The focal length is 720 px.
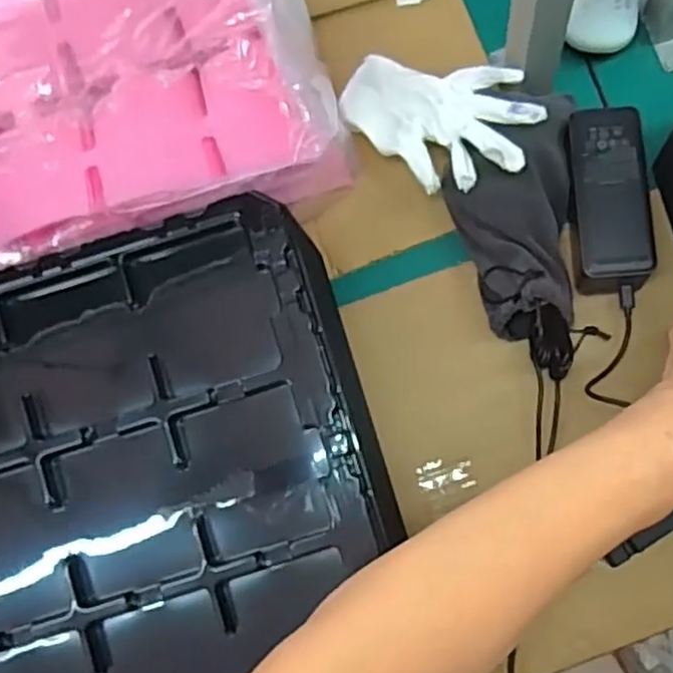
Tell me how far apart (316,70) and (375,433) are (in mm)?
264

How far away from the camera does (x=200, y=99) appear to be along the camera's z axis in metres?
0.545

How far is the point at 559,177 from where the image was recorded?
1.711 ft

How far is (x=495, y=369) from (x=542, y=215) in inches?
4.70

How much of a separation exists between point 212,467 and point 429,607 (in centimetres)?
53.0

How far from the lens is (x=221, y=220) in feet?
1.552

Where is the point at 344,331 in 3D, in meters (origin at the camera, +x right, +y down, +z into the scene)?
(0.013, -0.001, 0.561)

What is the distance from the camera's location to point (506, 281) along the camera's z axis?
510 millimetres

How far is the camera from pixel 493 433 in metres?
0.530

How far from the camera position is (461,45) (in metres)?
0.590

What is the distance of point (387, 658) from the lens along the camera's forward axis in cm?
26.6

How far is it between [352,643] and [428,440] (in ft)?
0.919

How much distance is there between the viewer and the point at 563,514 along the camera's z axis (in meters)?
0.298

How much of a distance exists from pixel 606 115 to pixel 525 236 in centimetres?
11.6

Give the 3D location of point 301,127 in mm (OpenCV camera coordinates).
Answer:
(-15, -129, 473)

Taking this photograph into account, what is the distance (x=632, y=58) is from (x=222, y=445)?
54.4 centimetres

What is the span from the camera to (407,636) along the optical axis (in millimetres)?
270

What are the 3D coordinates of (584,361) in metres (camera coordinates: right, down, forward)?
(0.195, 0.020, 0.524)
